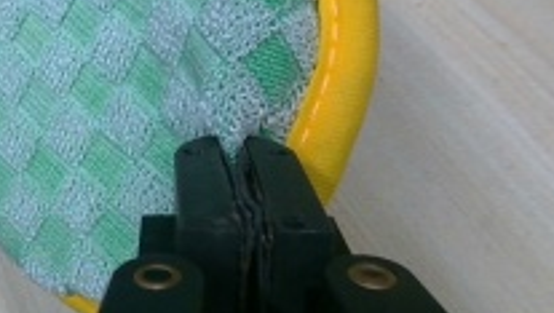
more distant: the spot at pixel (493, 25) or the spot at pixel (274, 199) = the spot at pixel (493, 25)
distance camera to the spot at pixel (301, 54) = 4.1 in
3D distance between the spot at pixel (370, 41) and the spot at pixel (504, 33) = 4.2 in
